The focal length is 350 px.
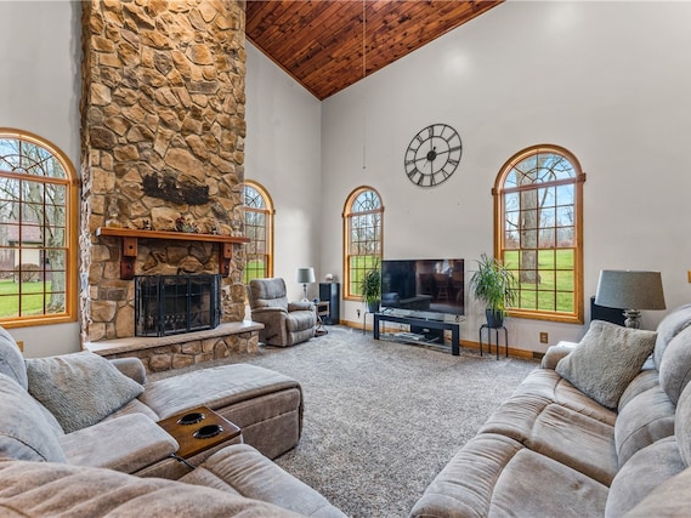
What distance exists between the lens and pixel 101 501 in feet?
1.69

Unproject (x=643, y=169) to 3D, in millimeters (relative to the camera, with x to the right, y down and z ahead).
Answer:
(3210, -969, 3825)

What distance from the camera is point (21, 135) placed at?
12.7 feet

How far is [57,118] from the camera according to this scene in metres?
4.07

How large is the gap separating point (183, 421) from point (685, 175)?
4.93m

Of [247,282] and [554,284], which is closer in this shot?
[554,284]

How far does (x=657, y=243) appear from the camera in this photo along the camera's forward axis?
3750 mm

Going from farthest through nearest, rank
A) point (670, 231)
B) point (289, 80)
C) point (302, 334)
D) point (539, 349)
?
1. point (289, 80)
2. point (302, 334)
3. point (539, 349)
4. point (670, 231)

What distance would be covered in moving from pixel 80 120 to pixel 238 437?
4545 millimetres

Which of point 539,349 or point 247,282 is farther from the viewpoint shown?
point 247,282

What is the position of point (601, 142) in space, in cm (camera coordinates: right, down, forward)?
(294, -134, 407)

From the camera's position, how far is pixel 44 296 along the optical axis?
408cm

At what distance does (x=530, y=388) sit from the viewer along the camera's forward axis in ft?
6.81

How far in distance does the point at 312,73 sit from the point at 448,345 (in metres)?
5.33

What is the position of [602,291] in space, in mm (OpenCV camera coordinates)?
(2218, 284, 3050)

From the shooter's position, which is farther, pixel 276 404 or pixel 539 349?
pixel 539 349

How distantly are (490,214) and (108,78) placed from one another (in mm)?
4943

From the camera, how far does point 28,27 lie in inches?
153

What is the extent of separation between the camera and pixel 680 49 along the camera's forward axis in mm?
3656

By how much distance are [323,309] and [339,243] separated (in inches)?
52.9

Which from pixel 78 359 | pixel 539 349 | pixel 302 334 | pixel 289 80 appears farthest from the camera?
pixel 289 80

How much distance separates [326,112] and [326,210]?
2.02 metres

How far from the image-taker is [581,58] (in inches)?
165
